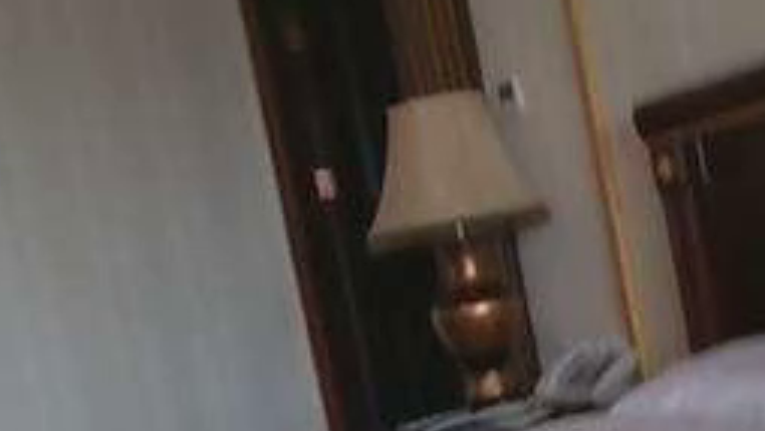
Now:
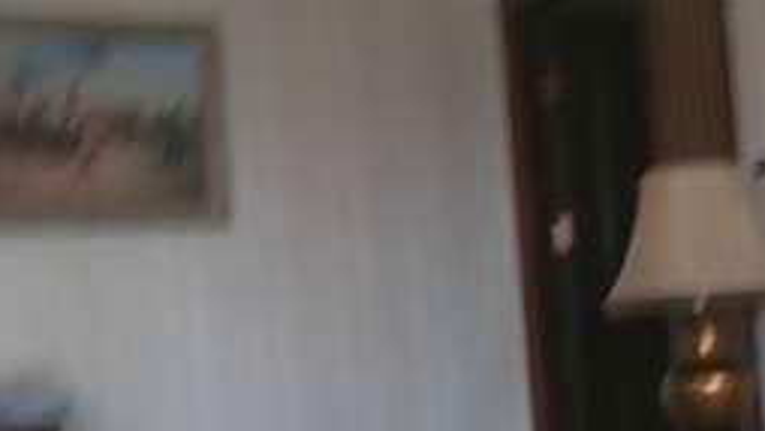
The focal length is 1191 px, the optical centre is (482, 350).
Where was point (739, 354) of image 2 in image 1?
[502, 276]
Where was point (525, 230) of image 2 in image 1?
[285, 180]
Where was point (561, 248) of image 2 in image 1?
[325, 196]
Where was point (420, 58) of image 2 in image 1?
[155, 16]
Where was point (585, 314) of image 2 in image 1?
[353, 257]
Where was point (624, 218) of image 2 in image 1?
[378, 155]
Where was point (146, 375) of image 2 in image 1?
out of view
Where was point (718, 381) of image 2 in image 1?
[485, 306]
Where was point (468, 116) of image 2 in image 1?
[213, 71]
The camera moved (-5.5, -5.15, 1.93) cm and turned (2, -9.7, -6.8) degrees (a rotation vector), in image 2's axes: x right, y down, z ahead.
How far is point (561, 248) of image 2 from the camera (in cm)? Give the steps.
Match in image 1: (325, 196)
Lens distortion: small
Corrected for the turn = (325, 196) rotated by (-2, 9.7, 6.8) degrees = (544, 234)
Shift in x = 544 − 561 = -17 px
Pixels from centre = 544 − 482 = 62 px
Depth = (focal length × move right − pixels from centre × move ahead) / shift = (1191 × (-5.5) − 62 × 1.93) / (-17) = (-6550.5 − 119.66) / (-17) = -6670.16 / (-17) = 392.4 cm
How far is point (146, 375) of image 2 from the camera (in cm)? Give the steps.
Match in image 1: out of view, so can't triangulate
Depth by eye ≈ 344.1 cm
